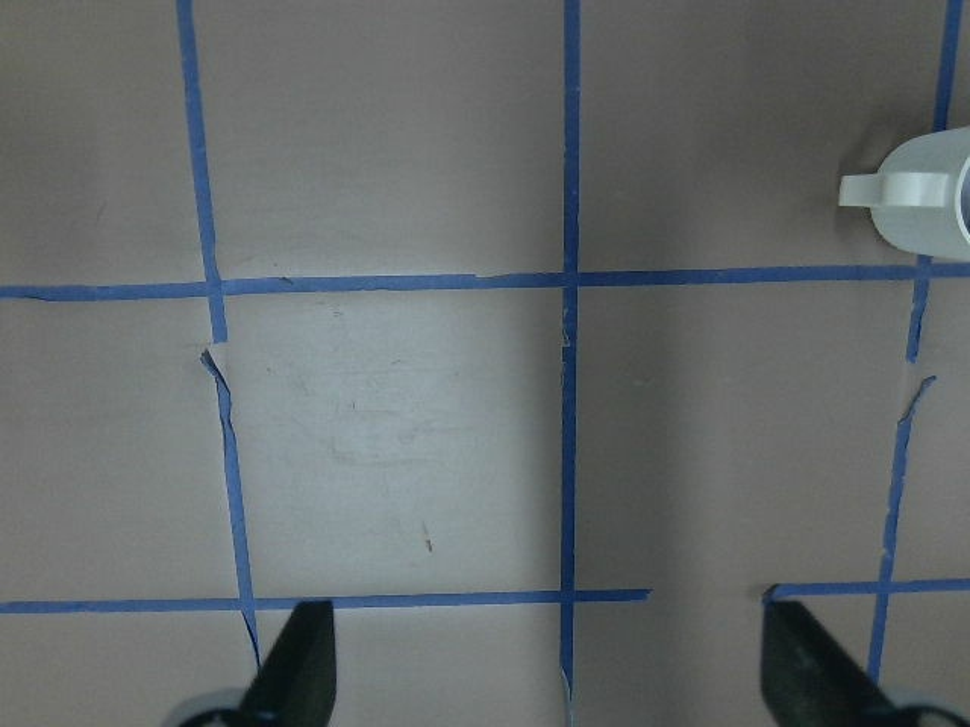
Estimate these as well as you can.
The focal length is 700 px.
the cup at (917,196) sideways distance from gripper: 0.221 m right
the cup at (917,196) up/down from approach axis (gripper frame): 0.125 m up
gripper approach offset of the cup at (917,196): 0.242 m
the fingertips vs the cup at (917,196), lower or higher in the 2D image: lower
